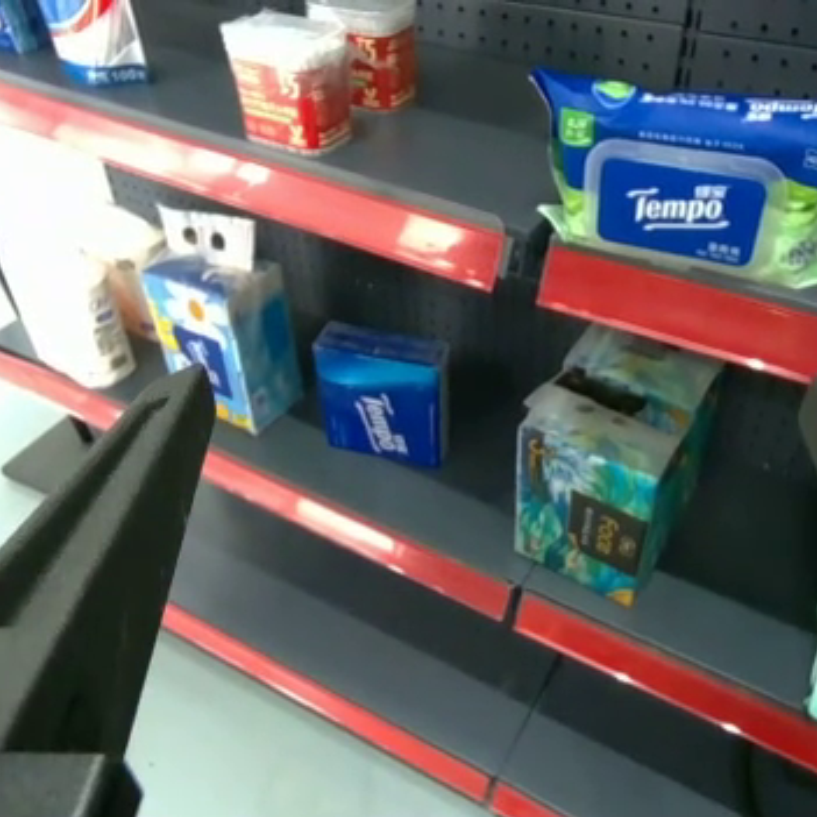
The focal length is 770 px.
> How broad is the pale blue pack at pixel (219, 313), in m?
About 0.163 m
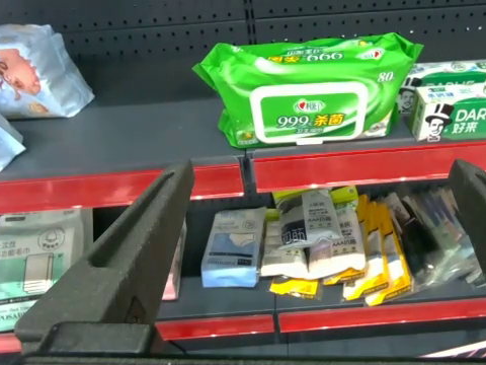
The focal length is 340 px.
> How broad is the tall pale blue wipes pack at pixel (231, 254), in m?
About 0.118 m
